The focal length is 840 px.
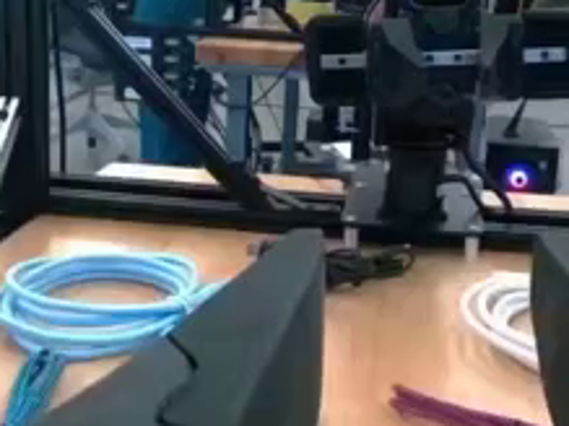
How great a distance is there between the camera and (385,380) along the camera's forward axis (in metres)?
0.536

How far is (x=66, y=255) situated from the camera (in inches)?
26.05

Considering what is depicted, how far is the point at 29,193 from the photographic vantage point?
0.813 metres

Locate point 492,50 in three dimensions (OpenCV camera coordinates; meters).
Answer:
(0.146, -0.114, 0.573)

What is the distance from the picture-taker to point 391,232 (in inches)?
29.73

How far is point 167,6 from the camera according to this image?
2.364 metres

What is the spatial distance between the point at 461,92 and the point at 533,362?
19.1 cm

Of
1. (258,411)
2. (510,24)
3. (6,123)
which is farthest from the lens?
(6,123)

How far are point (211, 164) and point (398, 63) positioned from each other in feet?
0.857

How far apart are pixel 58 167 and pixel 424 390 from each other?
518 mm

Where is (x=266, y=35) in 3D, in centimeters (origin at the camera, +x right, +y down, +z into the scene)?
(-4.4, -46.7, 218.6)

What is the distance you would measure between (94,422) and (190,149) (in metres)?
0.722

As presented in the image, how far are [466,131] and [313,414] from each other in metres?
0.661

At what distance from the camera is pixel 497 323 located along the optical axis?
1.897ft

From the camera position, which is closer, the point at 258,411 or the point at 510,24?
the point at 258,411

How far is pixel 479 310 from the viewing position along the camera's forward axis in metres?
0.602

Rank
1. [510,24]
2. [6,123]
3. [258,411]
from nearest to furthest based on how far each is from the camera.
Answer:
[258,411] → [510,24] → [6,123]

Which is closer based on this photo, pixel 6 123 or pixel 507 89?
pixel 507 89

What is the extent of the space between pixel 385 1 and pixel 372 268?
212mm

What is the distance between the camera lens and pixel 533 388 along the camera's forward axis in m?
0.528

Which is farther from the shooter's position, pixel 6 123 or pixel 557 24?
pixel 6 123

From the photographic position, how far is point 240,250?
74.2 centimetres

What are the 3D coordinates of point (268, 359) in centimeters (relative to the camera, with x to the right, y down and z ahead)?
(-0.1, 1.2, 7.2)
